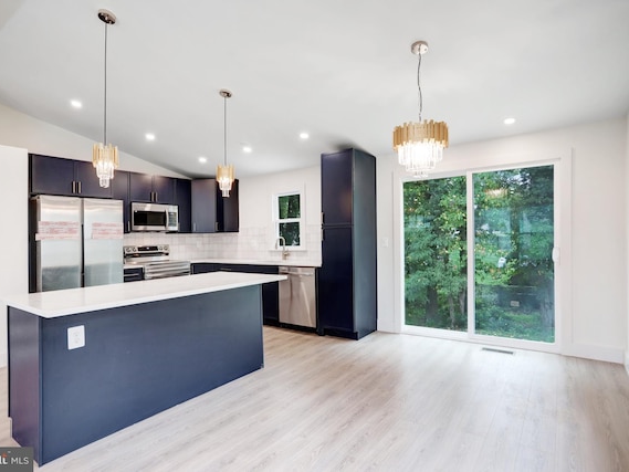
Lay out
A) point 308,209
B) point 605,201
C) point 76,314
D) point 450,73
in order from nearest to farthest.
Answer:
point 76,314 < point 450,73 < point 605,201 < point 308,209

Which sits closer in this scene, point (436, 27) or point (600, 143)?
point (436, 27)

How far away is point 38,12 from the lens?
262cm

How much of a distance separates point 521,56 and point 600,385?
8.69 feet

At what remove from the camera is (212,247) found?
638cm

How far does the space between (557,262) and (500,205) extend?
2.69ft

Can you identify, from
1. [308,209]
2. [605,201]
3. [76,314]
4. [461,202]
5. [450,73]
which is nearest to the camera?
[76,314]

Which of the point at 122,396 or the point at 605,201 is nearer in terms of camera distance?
the point at 122,396

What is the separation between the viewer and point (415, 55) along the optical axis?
2579 millimetres

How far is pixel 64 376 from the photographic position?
6.63ft

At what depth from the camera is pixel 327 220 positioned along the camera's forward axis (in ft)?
14.5

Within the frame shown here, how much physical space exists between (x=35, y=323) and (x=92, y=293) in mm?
437

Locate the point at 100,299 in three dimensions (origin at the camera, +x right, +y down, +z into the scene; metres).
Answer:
(-1.32, 0.39, 2.13)

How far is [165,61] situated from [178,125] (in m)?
1.31

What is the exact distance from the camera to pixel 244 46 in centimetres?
270

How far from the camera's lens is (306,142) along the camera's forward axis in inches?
171

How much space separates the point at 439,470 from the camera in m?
1.85

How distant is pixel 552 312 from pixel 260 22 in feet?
12.7

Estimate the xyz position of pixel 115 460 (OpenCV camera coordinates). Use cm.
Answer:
(-112, 126, 195)

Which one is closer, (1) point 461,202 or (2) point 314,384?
(2) point 314,384

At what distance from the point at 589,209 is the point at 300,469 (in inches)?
137

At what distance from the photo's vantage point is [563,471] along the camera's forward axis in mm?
1830

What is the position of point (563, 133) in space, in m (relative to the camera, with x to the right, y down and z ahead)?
(2.49, -1.03, 3.53)
